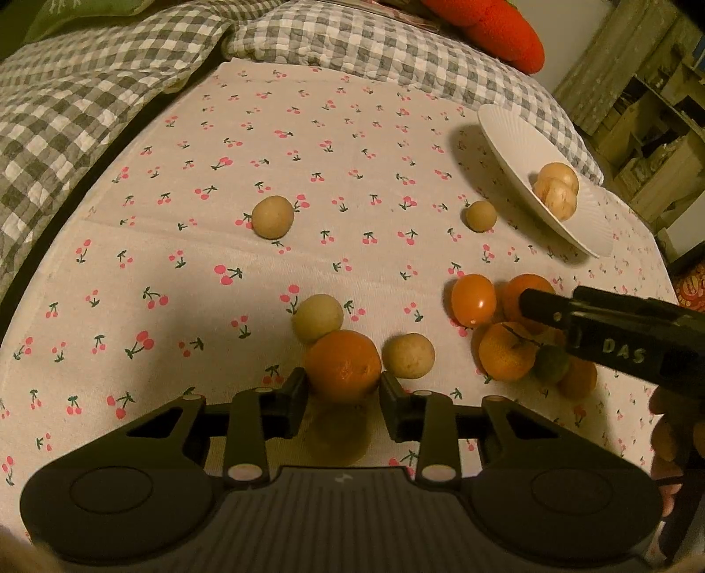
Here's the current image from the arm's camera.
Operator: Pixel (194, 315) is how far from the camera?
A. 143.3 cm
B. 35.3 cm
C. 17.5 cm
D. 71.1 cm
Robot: C.
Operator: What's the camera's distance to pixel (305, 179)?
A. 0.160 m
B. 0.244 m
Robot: B.
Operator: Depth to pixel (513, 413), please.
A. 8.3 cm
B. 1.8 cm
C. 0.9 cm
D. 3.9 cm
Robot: A.
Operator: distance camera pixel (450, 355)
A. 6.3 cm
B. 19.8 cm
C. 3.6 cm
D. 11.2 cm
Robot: B.
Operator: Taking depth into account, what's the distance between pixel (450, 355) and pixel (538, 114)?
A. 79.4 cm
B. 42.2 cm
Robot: B.
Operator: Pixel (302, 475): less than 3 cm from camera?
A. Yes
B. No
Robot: B.
